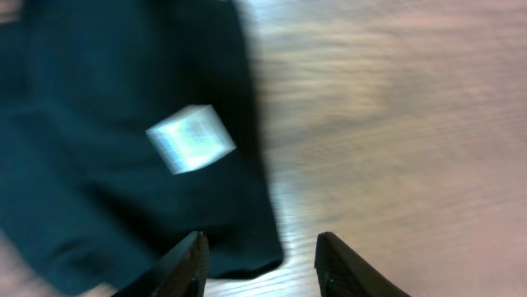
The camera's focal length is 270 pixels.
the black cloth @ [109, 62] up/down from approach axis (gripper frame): up 0.050m
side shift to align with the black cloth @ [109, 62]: left 0.100m
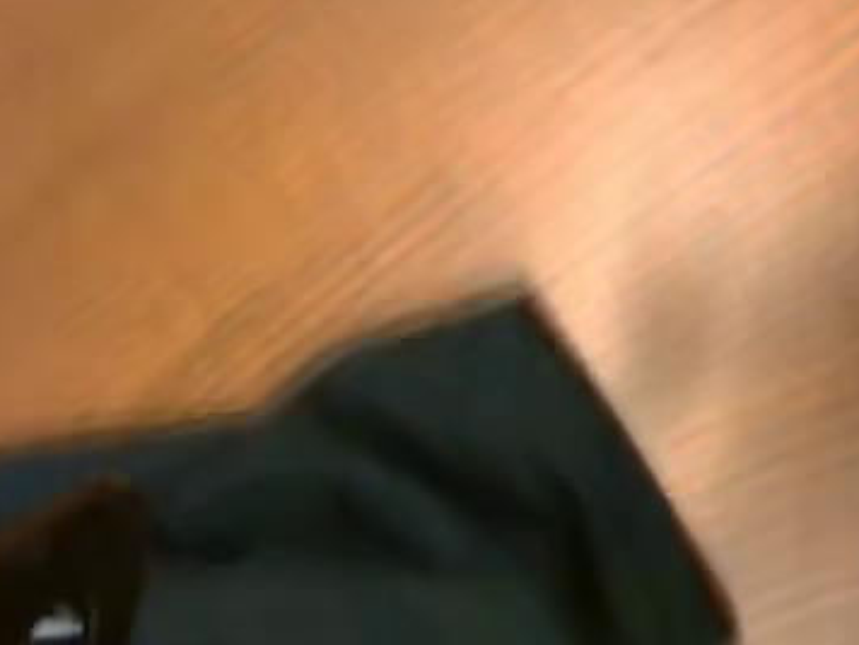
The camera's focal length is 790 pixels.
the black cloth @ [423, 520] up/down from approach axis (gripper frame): down 0.144m
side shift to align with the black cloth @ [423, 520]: left 0.032m
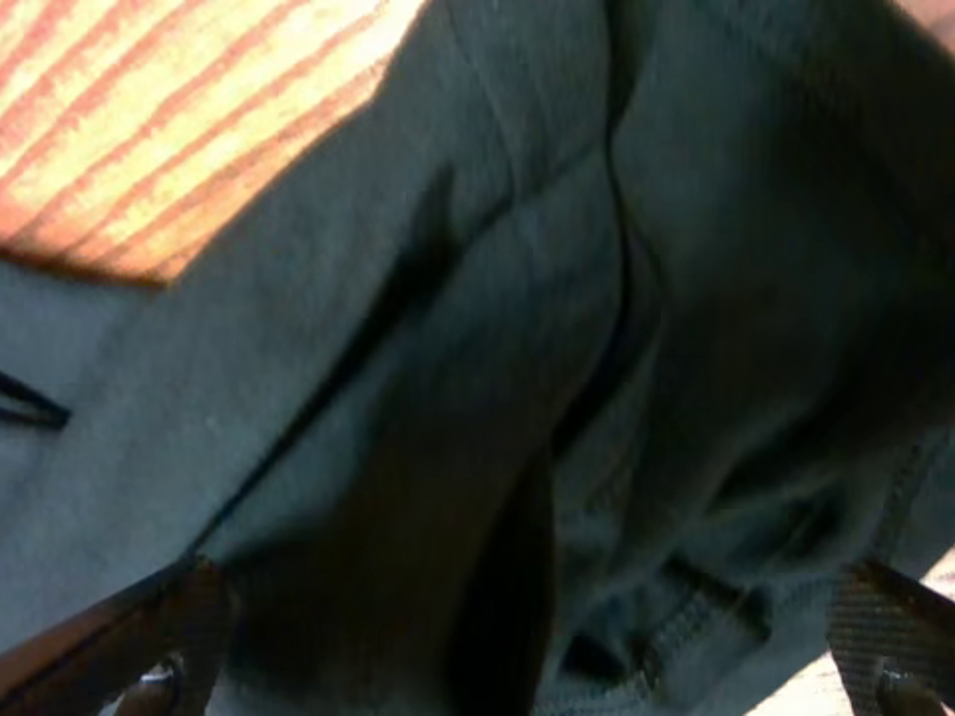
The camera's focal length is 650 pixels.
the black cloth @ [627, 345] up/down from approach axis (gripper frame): up 0.020m
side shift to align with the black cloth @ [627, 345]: right 0.020m
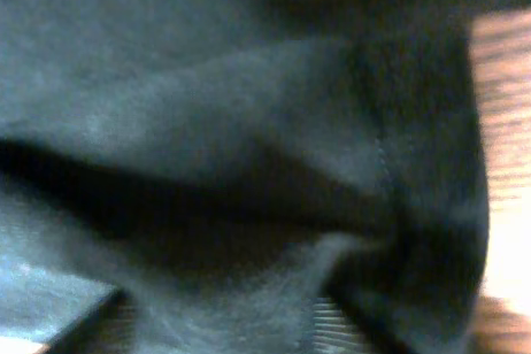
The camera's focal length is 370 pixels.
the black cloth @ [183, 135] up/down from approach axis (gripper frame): up 0.045m
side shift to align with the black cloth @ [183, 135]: left 0.009m
